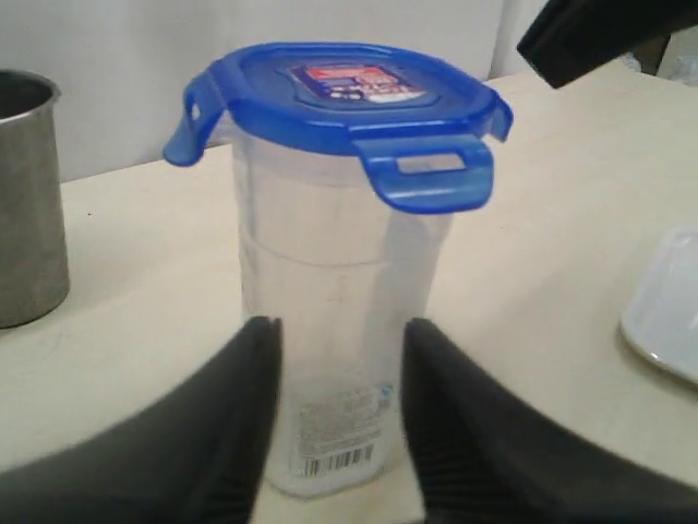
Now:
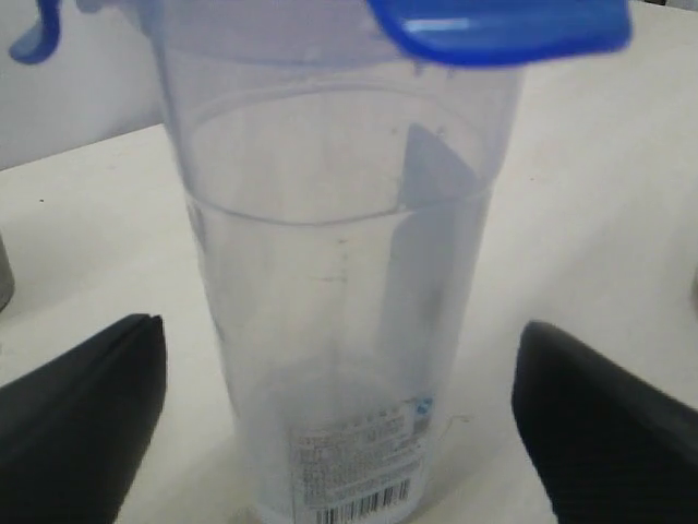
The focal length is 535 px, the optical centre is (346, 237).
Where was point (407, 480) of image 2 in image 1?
[371, 445]
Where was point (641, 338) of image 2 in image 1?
[568, 365]
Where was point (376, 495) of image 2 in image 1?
[349, 453]
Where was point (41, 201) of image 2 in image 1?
[90, 214]
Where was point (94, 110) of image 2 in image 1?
[135, 139]
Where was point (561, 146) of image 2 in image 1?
[529, 201]
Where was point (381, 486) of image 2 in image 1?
[352, 447]
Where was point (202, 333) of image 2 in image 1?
[221, 333]
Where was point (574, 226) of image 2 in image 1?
[529, 271]
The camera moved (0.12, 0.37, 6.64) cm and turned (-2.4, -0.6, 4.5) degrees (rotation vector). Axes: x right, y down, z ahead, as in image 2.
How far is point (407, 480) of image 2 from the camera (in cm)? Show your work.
Same point in image 1: (371, 445)
Lens distortion: small
Without the rotation = (371, 445) rotated by (2.4, 0.6, -4.5) degrees = (391, 417)
Parallax in y = 417 − 480 = -63 px
Pixels from centre = 417 − 237 = 180 px
Depth = (focal length × move down − pixels from centre × move ahead) / parallax = (535 × 0.37 − 180 × 6.64) / (-63) = (197.95 − 1195.2) / (-63) = -997.25 / (-63) = 15.8 cm
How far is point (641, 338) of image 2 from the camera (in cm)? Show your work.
Same point in image 1: (568, 365)
Lens distortion: small
Without the rotation = (568, 365) rotated by (2.4, 0.6, -4.5) degrees = (581, 324)
Parallax in x = 581 − 641 = -60 px
Pixels from centre = 581 − 346 = 235 px
Depth = (focal length × move right − pixels from centre × move ahead) / parallax = (535 × 0.12 − 235 × 6.64) / (-60) = (64.2 − 1560.4) / (-60) = -1496.2 / (-60) = 24.9 cm
